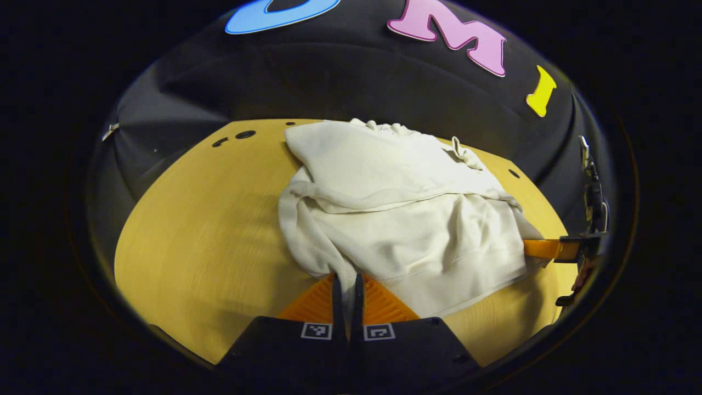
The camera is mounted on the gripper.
Q: Guess how far the yellow wooden table @ (x=209, y=230) is from the lens.
A: The z-distance from the camera to the yellow wooden table @ (x=209, y=230) is 0.160 m.
Q: From where this photo was taken, how far away is the cream sweatshirt @ (x=395, y=220)?
A: Measured from the camera, the cream sweatshirt @ (x=395, y=220) is 0.189 m away.
Q: The spot at pixel (x=272, y=148) — depth?
A: From the look of it, the spot at pixel (x=272, y=148) is 0.318 m from the camera.
Q: How far is the spot at pixel (x=332, y=179) to the cream sweatshirt @ (x=395, y=220)?
A: The segment joining the spot at pixel (x=332, y=179) and the cream sweatshirt @ (x=395, y=220) has a length of 0.097 m.
Q: For this image, determine the depth of the spot at pixel (x=366, y=248).
A: The z-distance from the camera to the spot at pixel (x=366, y=248) is 0.156 m.
Q: Please determine how far apart the spot at pixel (x=272, y=148) and the yellow wooden table @ (x=209, y=230) are.
A: The Euclidean distance from the spot at pixel (x=272, y=148) to the yellow wooden table @ (x=209, y=230) measures 0.227 m.
Q: Range to the spot at pixel (x=372, y=317)?
A: The distance between the lens and the spot at pixel (x=372, y=317) is 0.077 m.
Q: Ranking the spot at pixel (x=295, y=91) and the spot at pixel (x=453, y=208) by distance from the camera, which comes out farther?
A: Of the spot at pixel (x=295, y=91) and the spot at pixel (x=453, y=208), the more distant from the viewpoint is the spot at pixel (x=295, y=91).
